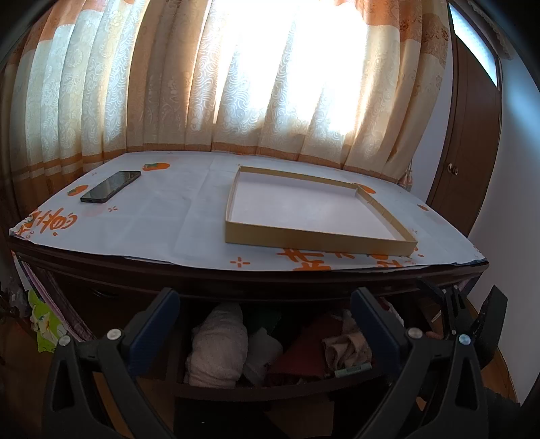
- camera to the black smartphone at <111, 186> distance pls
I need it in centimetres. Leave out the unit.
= 29.8
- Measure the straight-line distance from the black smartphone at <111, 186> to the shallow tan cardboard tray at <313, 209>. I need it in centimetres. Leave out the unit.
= 36.8
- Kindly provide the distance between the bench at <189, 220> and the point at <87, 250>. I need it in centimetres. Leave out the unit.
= 13.8
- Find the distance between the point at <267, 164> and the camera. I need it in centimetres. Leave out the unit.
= 55.7
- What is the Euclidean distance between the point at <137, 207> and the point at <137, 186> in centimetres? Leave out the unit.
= 9.3
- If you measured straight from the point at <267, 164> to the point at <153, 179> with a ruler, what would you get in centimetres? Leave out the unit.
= 31.4
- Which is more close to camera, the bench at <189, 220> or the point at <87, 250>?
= point at <87, 250>
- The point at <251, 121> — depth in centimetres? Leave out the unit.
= 56.5
